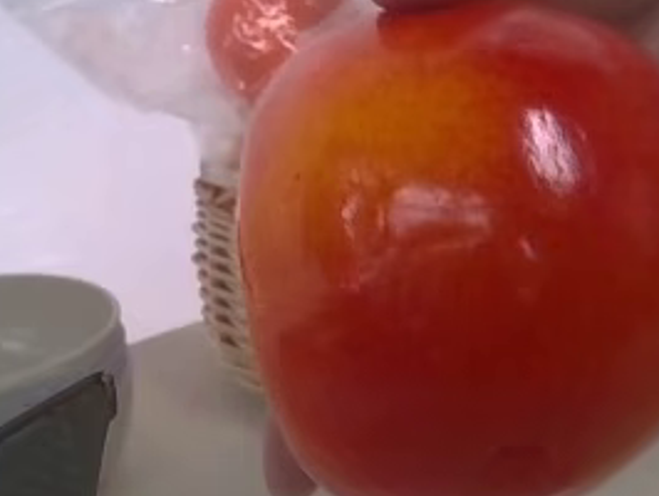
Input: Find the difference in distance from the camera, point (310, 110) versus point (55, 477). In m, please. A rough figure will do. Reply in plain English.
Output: Around 0.03 meters, I think.
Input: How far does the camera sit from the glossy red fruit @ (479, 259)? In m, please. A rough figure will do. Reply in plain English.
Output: Depth: 0.10 meters.
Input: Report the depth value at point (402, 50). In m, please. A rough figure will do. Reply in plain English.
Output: 0.12 meters.
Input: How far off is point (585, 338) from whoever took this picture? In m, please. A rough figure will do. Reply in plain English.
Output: 0.10 meters, roughly.
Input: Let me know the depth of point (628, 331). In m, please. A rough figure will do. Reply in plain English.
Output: The camera is 0.10 meters from point (628, 331).
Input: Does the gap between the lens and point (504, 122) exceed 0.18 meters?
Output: No.
